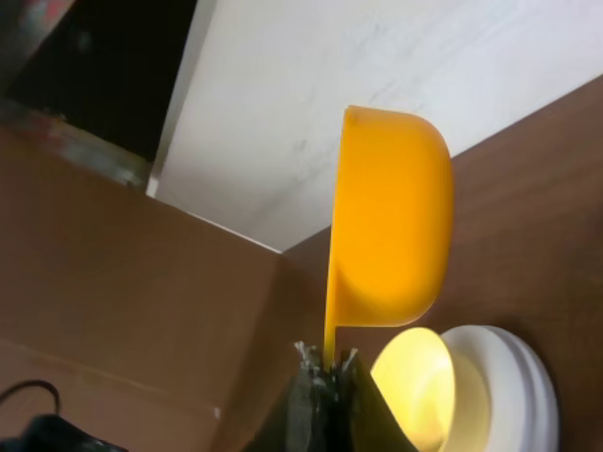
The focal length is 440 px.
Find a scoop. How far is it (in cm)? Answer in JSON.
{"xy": [392, 217], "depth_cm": 10.1}
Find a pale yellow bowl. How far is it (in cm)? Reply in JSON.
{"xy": [428, 380], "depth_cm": 38.6}
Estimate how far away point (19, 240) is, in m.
0.952
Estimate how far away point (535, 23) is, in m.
0.407
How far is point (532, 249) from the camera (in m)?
0.409
